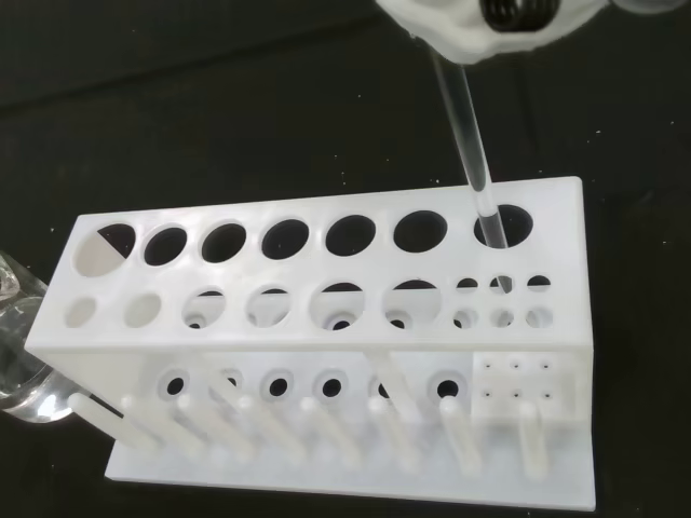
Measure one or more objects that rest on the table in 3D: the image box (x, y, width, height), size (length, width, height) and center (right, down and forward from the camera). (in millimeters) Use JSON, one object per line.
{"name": "white test tube rack", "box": [27, 178, 568, 331], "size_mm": [228, 149, 94], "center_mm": [-11, 22, 307]}

